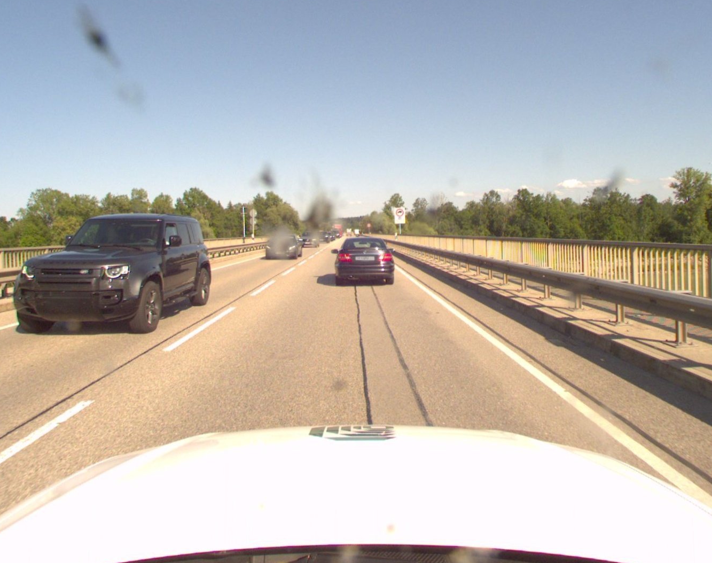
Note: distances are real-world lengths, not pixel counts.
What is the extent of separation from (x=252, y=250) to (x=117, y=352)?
31.6m

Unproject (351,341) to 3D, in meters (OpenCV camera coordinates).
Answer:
(-0.08, 0.80, 7.24)

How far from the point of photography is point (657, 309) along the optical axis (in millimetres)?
5847

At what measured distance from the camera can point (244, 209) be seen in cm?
4266

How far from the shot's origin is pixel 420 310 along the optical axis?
32.6ft

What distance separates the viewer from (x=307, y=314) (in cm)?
974

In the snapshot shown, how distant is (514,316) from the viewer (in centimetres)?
918

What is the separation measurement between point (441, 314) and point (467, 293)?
3.21 metres

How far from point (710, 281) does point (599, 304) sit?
199 cm

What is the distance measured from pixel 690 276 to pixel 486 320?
2978 mm

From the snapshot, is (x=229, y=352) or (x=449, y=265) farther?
(x=449, y=265)

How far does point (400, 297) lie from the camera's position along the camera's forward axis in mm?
11877

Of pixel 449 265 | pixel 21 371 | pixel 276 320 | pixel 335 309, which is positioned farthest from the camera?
pixel 449 265

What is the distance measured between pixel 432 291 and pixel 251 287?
4994 millimetres

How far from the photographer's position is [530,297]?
10319 mm

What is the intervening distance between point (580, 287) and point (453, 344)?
2.29 m

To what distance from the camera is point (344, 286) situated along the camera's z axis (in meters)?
14.5

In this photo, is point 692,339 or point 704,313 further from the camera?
point 692,339

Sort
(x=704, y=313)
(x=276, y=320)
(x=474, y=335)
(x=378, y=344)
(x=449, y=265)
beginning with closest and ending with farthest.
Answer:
1. (x=704, y=313)
2. (x=378, y=344)
3. (x=474, y=335)
4. (x=276, y=320)
5. (x=449, y=265)

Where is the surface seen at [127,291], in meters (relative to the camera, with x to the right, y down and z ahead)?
(-3.50, 0.14, 7.86)

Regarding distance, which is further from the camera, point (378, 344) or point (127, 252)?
point (127, 252)

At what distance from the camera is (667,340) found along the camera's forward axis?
6.13 metres

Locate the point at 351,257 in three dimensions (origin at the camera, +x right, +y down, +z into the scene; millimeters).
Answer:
(-137, -658, 13791)
